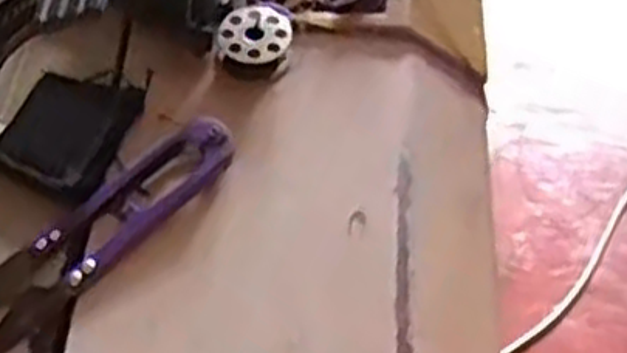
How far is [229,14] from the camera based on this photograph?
1.124 feet

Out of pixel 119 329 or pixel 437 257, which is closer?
pixel 119 329

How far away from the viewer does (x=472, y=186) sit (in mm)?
345

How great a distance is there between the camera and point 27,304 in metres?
0.29

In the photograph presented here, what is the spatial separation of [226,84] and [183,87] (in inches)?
0.58

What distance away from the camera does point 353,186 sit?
317 mm

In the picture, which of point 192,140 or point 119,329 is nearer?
point 119,329

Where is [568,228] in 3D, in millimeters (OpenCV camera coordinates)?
(308, 62, 1244)

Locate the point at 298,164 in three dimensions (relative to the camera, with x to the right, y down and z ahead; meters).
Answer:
(-0.005, -0.004, 0.322)

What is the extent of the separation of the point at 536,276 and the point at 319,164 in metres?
0.93

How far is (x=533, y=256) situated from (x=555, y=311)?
7.5 centimetres

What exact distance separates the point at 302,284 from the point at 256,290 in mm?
14

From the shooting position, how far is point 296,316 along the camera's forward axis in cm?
28.6

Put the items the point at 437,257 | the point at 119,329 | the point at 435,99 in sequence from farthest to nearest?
the point at 435,99 > the point at 437,257 > the point at 119,329

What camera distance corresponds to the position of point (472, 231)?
332mm

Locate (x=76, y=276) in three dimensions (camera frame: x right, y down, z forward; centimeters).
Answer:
(-6.8, 2.9, 28.8)

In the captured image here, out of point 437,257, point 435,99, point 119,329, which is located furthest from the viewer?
point 435,99

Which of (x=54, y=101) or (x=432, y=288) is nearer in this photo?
(x=432, y=288)

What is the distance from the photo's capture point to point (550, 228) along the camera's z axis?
4.071 feet

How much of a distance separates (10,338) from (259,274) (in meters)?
0.07

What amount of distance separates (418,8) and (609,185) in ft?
3.25

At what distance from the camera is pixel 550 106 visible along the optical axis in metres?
1.35

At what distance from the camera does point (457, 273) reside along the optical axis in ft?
1.03
